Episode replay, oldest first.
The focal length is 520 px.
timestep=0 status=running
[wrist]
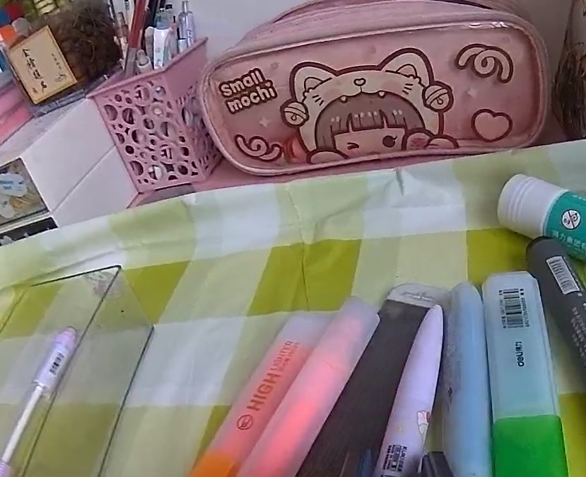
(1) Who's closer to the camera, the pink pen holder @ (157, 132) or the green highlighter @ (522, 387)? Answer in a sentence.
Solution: It looks like the green highlighter is nearer.
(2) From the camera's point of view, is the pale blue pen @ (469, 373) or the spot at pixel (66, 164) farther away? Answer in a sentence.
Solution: The spot at pixel (66, 164) is deeper.
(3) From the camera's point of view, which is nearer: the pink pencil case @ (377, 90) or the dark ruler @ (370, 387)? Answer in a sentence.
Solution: That would be the dark ruler.
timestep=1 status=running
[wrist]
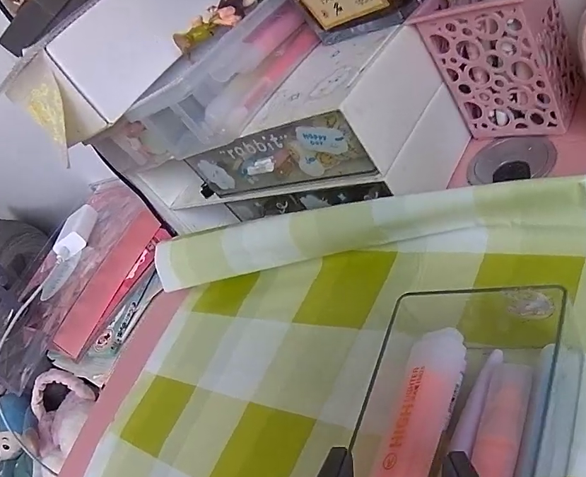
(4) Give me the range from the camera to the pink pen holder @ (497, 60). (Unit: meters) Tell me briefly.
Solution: About 0.297 m from the camera.
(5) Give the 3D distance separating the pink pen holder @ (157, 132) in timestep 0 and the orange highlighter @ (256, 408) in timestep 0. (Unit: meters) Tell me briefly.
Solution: 0.273 m or so.
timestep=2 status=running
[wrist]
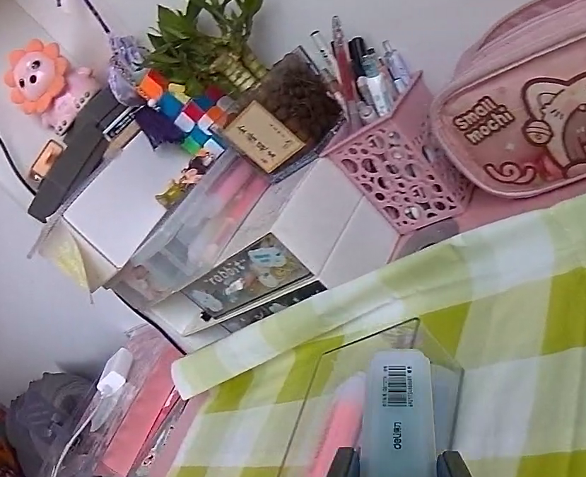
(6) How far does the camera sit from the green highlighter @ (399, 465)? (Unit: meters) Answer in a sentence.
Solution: I'd estimate 0.124 m.
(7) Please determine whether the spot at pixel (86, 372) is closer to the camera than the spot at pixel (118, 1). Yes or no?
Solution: no
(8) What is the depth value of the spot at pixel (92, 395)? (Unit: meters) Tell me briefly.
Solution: Estimated at 0.839 m.
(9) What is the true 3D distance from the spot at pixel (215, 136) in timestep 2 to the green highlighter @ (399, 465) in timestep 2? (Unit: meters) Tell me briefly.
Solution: About 0.390 m, straight-line.
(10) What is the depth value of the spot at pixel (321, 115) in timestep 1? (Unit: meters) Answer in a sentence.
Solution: It's 0.271 m away.
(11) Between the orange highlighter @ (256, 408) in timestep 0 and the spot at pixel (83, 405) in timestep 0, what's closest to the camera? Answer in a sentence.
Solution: It looks like the orange highlighter @ (256, 408) in timestep 0 is nearer.
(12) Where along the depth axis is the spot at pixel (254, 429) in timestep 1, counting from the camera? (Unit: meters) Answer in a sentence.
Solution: I'd estimate 0.280 m.
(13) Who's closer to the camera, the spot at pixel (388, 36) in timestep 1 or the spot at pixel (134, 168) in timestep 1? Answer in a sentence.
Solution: The closer one is the spot at pixel (388, 36) in timestep 1.
